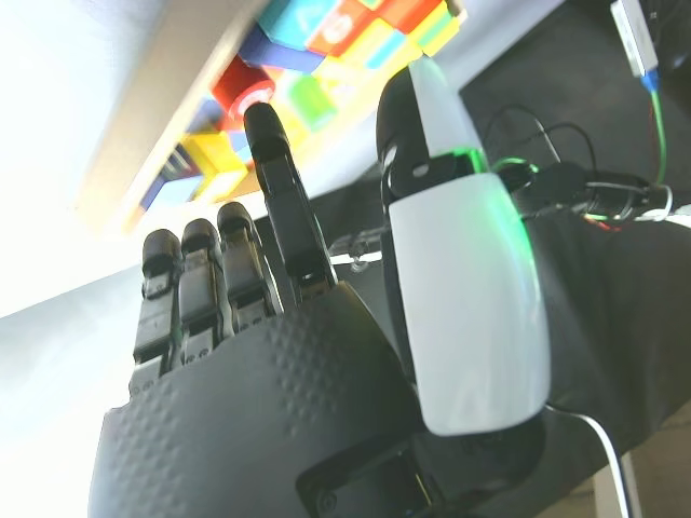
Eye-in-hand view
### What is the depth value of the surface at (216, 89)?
5.9 inches, roughly.

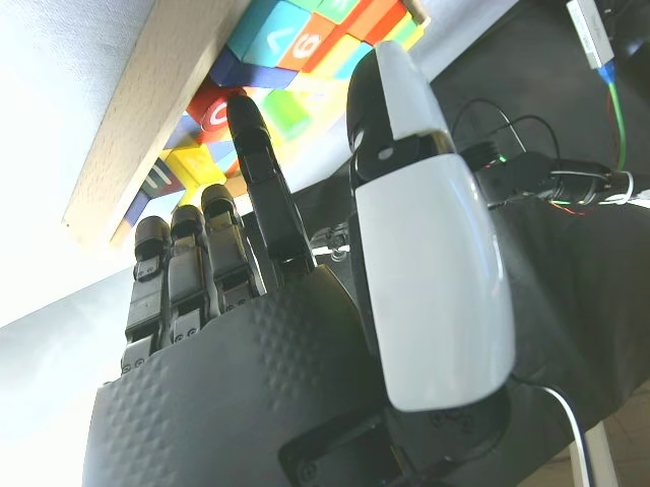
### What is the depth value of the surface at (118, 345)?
12.9 inches, roughly.

